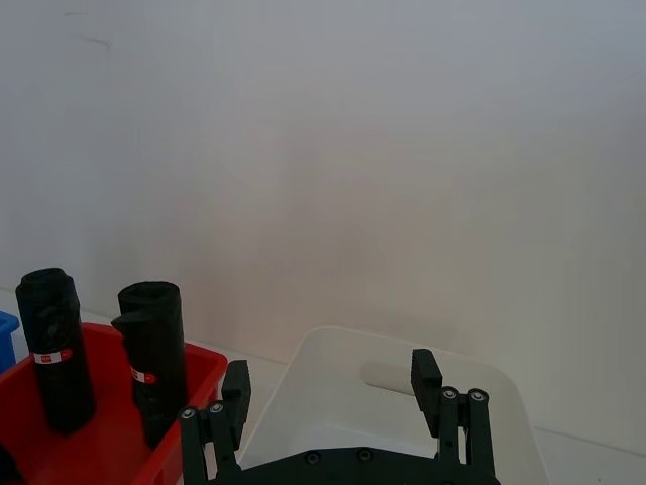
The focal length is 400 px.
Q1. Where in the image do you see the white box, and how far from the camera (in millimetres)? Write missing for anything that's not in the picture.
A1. column 504, row 405, 338 millimeters

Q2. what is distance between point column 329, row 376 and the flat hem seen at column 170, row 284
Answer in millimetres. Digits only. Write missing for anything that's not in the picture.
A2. missing

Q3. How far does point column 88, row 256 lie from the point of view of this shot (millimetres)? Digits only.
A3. 524

